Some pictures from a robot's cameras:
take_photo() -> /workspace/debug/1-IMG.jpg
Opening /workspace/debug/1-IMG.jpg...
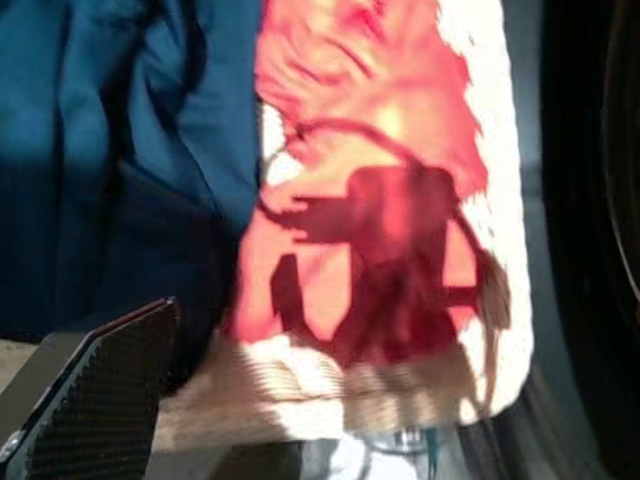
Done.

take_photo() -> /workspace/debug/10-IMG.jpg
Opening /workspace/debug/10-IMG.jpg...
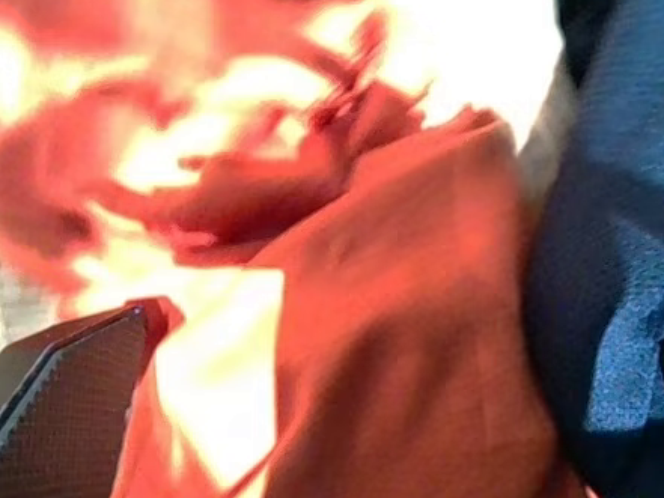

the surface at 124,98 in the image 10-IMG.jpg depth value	13.0 centimeters.
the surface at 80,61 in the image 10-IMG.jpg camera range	12.9 centimeters.
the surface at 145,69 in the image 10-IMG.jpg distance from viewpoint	13.0 centimeters.
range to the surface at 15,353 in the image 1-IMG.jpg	27.0 centimeters.
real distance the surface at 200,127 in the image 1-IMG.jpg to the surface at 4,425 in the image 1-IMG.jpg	21.9 centimeters.
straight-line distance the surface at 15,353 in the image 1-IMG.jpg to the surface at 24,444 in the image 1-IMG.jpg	23.3 centimeters.
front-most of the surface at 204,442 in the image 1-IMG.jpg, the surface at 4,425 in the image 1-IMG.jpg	The surface at 4,425 in the image 1-IMG.jpg.
